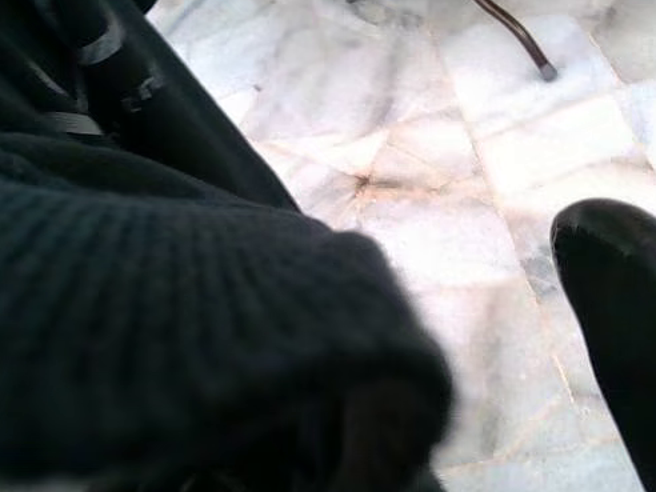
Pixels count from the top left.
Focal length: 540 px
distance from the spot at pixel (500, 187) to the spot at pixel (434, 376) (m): 0.825
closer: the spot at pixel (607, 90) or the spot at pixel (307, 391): spot at pixel (307, 391)
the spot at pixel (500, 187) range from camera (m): 0.850
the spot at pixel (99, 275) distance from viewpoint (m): 0.068
